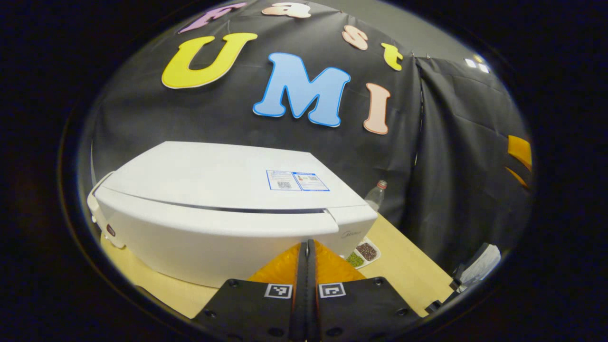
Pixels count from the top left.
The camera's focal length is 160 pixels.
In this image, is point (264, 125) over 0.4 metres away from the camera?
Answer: yes
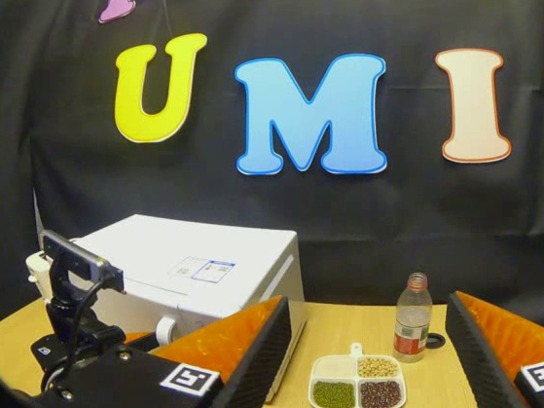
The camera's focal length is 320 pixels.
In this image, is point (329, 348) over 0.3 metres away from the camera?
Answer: yes
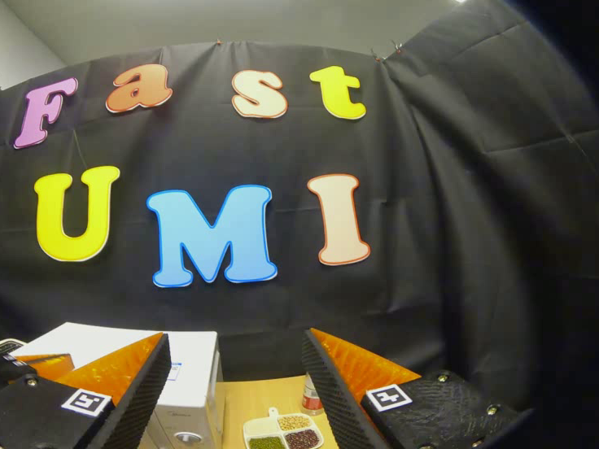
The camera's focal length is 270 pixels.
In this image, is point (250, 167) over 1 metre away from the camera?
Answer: no
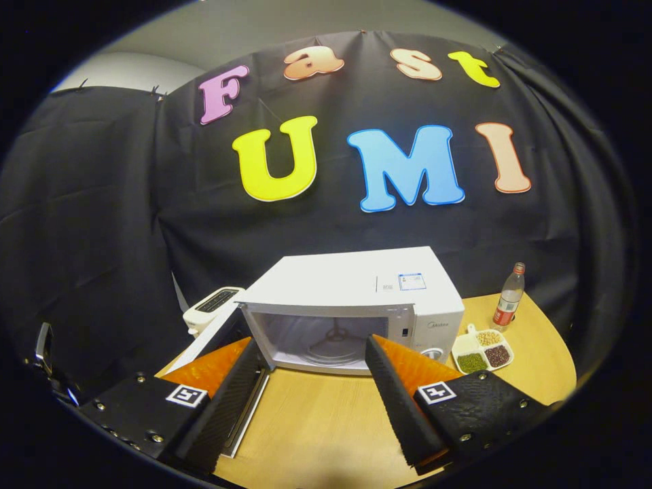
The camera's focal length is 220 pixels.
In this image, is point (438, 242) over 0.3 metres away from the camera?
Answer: yes
